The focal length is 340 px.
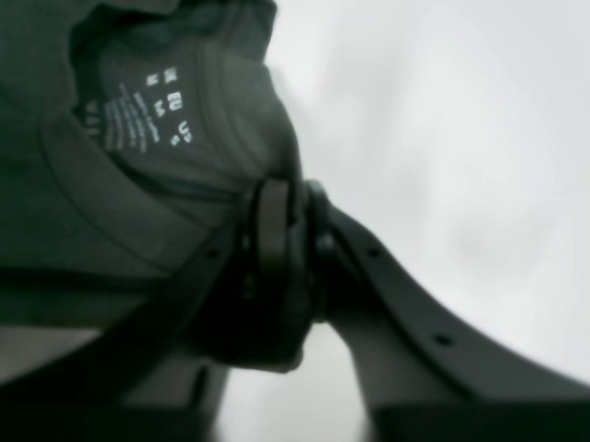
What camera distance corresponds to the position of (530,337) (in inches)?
6.98

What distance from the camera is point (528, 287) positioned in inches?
7.11

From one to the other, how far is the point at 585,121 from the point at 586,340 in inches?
4.83

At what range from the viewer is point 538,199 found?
0.615ft

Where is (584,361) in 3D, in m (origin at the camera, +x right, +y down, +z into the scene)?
(0.153, 0.075, 0.177)

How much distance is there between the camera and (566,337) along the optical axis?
0.178m

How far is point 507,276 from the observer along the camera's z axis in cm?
18.2

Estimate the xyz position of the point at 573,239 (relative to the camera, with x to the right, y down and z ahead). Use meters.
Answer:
(0.152, 0.010, 0.184)

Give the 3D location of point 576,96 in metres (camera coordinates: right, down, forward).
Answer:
(0.164, -0.073, 0.195)

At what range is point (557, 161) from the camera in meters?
0.190

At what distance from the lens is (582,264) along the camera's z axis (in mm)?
182

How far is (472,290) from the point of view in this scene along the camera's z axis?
0.181 meters

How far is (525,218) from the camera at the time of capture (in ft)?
0.611
